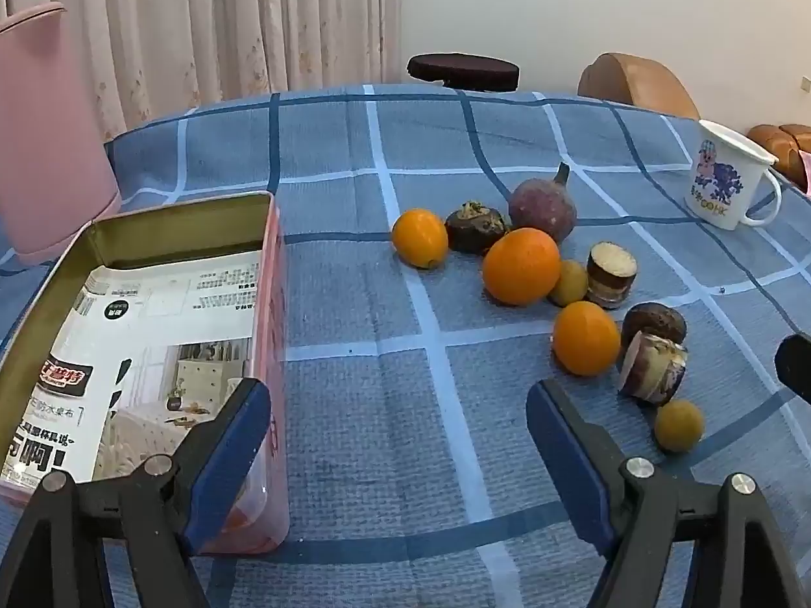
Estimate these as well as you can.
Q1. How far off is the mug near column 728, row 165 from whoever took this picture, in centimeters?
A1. ~28.4 cm

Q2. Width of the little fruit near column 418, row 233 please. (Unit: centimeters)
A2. ~3.4 cm

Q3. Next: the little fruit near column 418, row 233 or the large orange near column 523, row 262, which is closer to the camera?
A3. The large orange

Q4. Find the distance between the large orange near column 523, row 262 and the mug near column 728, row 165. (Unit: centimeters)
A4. ~29.2 cm

